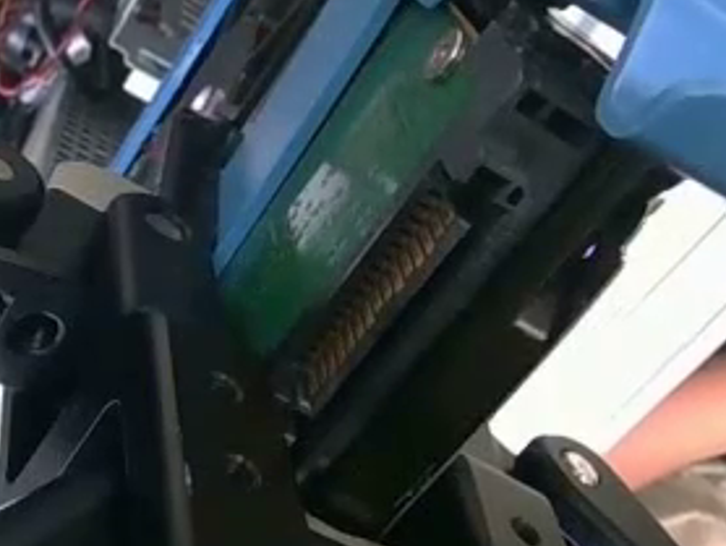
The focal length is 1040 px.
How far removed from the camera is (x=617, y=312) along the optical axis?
540 millimetres

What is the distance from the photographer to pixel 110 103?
1.284ft

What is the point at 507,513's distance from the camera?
105mm

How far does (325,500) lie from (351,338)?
0.055ft

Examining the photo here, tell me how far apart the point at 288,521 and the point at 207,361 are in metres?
0.018

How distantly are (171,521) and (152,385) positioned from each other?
15 millimetres

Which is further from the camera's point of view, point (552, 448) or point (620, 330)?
point (620, 330)

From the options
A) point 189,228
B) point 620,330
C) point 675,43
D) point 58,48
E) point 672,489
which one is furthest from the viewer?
point 672,489

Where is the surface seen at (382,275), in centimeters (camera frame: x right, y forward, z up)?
(0.2, 10.0, 0.0)

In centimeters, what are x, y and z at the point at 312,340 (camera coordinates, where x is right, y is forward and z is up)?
(-0.5, 10.5, -0.7)

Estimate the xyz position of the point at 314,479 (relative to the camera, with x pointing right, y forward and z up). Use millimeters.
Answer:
(-5, 104, -20)

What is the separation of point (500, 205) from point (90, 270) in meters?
0.043

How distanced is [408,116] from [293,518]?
4.2 centimetres

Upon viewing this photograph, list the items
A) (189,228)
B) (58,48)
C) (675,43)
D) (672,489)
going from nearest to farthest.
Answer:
(675,43) → (189,228) → (58,48) → (672,489)

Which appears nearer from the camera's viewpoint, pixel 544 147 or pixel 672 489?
pixel 544 147

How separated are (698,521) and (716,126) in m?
0.771

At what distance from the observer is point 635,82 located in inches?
3.18

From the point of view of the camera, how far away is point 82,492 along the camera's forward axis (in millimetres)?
80

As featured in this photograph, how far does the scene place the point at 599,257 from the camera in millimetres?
95

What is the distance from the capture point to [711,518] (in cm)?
80.6

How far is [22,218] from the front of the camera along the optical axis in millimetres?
103

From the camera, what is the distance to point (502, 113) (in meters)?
0.090

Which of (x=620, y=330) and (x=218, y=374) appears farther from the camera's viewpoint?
(x=620, y=330)
